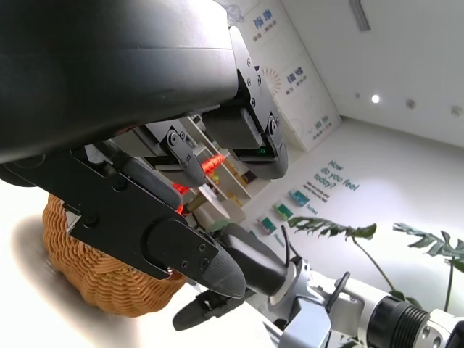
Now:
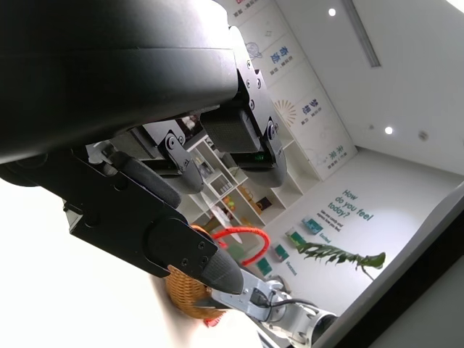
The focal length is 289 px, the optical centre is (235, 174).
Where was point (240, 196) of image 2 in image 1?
[225, 170]
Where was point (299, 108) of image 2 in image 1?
[283, 77]
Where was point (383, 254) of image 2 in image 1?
[374, 225]
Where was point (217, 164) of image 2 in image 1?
[200, 138]
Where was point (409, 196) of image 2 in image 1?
[394, 165]
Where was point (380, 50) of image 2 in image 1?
[370, 12]
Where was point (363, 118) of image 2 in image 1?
[349, 86]
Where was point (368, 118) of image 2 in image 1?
[355, 86]
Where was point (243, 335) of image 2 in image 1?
[251, 330]
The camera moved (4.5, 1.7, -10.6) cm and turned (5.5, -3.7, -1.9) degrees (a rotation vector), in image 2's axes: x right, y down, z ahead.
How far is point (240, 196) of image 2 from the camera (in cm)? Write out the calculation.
Same point in image 1: (225, 170)
Lens distortion: small
Corrected for the turn = (225, 170) rotated by (-5.5, 3.7, 1.9) degrees = (243, 198)
Parallax in x = 243 - 240 = 3 px, too small to triangulate
Depth ~ 409.7 cm
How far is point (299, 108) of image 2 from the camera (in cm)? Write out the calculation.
Same point in image 1: (283, 77)
Lens distortion: small
Corrected for the turn = (283, 77) rotated by (-5.5, 3.7, 1.9) degrees = (304, 108)
Parallax in x = 304 - 299 = 5 px, too small to triangulate
Depth ~ 373.7 cm
